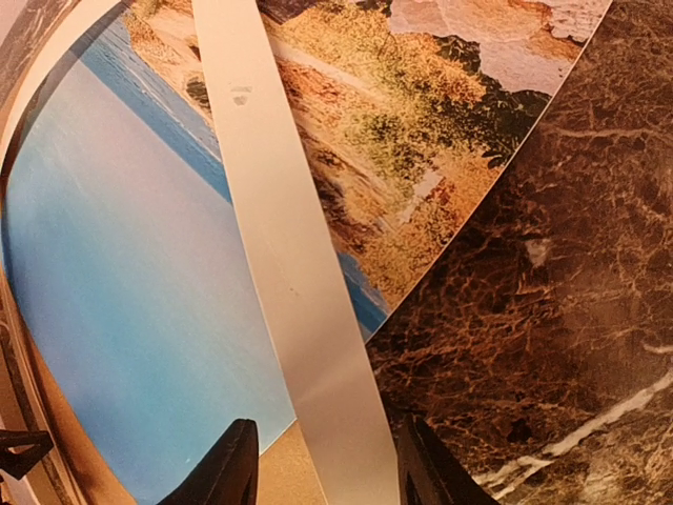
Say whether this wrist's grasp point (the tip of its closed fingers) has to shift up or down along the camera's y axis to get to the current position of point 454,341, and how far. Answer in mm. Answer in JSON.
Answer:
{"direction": "up", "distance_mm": 26}

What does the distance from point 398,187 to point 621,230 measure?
68 millimetres

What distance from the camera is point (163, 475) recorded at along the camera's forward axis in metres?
0.153

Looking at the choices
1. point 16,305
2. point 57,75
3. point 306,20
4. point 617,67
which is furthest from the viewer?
point 16,305

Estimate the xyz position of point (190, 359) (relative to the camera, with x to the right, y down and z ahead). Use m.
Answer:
(-0.056, 0.043, 0.136)

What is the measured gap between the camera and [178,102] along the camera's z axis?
13.3 cm

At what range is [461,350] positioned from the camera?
97 millimetres

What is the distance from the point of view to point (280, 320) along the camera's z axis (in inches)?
4.55

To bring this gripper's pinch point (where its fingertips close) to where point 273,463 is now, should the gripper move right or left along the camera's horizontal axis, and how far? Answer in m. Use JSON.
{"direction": "left", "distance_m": 0.021}

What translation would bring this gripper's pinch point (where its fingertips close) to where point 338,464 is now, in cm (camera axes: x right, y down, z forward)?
(0.3, 2.2, 1.8)

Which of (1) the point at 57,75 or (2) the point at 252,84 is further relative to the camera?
(1) the point at 57,75

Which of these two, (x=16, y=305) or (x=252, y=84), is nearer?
(x=252, y=84)

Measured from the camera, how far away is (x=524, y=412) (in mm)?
90

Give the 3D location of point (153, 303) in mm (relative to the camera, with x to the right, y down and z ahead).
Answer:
(-76, 22, 143)

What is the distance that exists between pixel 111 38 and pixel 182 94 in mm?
88

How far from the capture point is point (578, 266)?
83 mm

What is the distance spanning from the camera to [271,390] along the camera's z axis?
4.79 inches

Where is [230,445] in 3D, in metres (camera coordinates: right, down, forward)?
(-0.023, 0.047, 0.077)

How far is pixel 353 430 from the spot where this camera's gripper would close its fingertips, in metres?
0.019

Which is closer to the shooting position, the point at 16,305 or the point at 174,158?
the point at 174,158

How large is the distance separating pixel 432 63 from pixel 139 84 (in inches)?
5.26

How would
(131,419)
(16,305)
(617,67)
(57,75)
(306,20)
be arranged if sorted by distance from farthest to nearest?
(16,305) > (57,75) > (131,419) > (306,20) > (617,67)

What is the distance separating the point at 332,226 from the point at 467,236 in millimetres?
40

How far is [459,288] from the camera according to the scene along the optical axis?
0.318ft

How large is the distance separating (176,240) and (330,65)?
88 millimetres

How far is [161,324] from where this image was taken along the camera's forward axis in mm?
142

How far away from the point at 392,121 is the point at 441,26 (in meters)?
0.036
